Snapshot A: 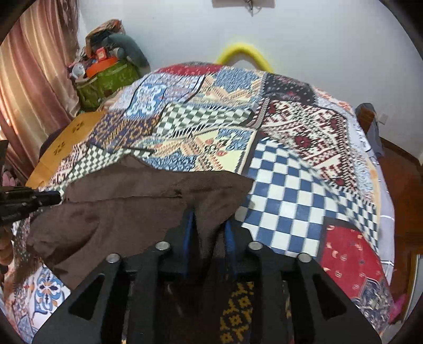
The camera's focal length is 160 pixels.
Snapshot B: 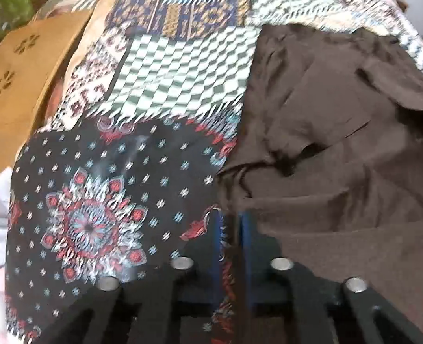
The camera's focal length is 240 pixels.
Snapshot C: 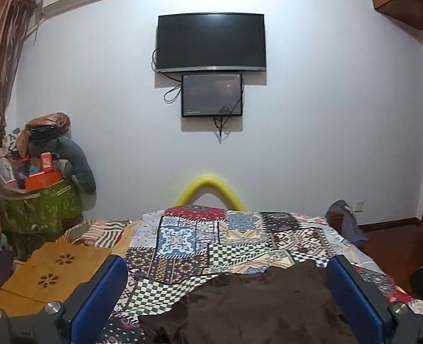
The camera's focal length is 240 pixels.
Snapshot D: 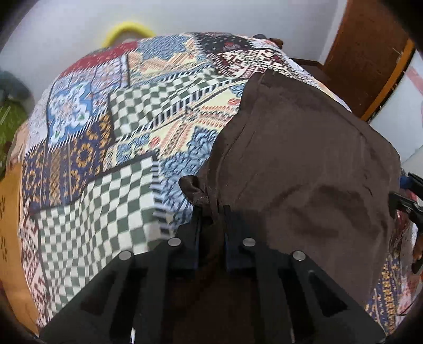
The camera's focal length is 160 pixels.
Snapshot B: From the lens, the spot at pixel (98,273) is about 17 centimeters away.
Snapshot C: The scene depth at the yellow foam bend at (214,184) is 166 centimeters.
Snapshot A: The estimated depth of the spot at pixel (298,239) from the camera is 12 centimeters.
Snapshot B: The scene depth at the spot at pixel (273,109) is 21 centimeters.
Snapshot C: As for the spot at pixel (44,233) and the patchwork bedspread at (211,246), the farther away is the spot at pixel (44,233).
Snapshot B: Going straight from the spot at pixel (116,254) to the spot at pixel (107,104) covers 17 centimeters.
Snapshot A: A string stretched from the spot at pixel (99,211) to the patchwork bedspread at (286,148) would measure 24 centimeters.
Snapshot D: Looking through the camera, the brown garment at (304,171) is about 13 centimeters away.
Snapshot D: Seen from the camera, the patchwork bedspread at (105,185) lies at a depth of 16 centimeters.
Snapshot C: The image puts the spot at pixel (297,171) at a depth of 168 centimeters.
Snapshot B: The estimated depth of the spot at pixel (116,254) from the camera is 18 centimeters.
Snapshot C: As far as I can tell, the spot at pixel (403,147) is 164 centimeters from the camera.
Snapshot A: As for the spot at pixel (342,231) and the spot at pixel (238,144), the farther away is the spot at pixel (238,144).
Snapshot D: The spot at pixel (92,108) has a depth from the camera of 22 centimeters.
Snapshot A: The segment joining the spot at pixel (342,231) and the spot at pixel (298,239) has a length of 5 centimeters.
